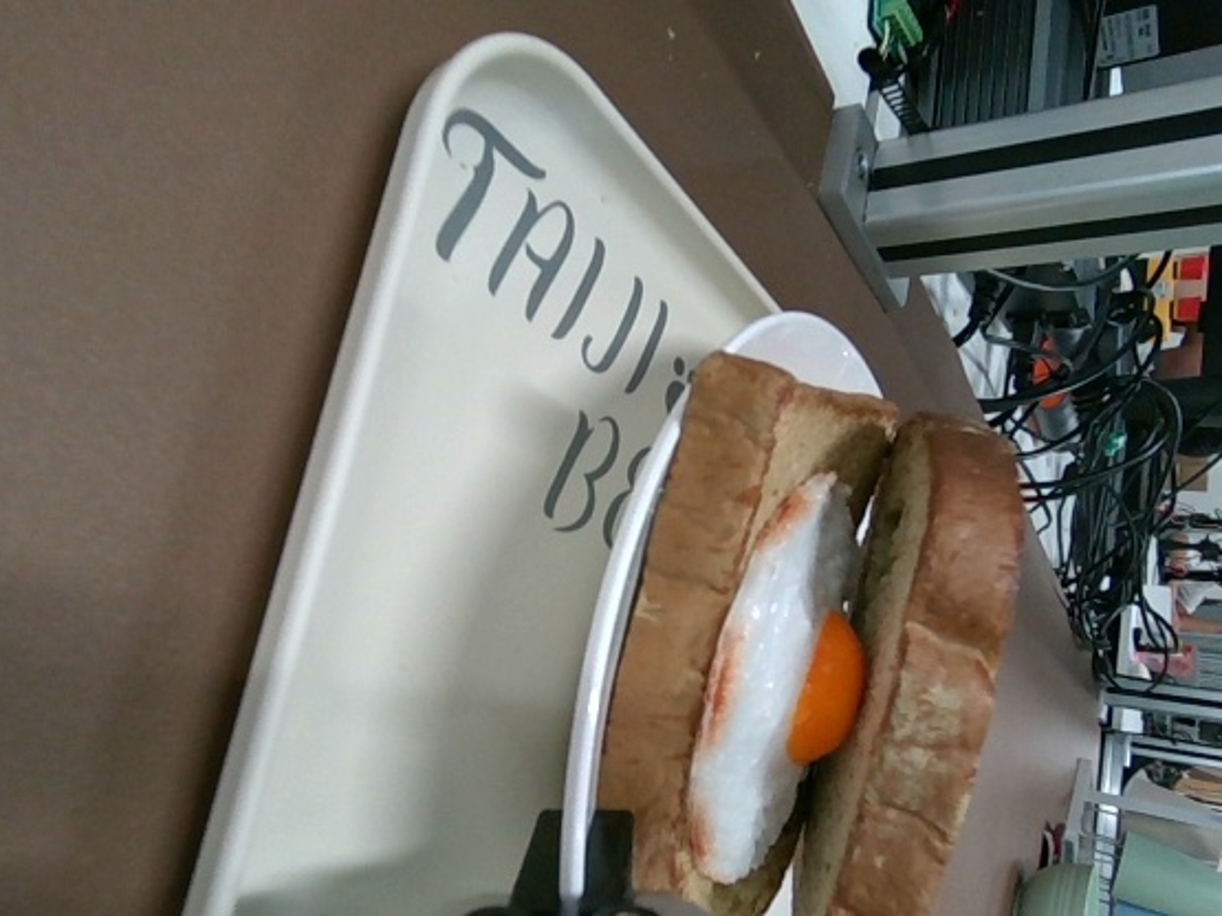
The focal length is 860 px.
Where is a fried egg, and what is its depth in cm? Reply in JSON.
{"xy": [793, 672], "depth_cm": 16.9}
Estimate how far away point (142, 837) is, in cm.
11.8
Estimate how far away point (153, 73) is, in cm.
11.4
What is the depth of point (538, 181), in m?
0.177
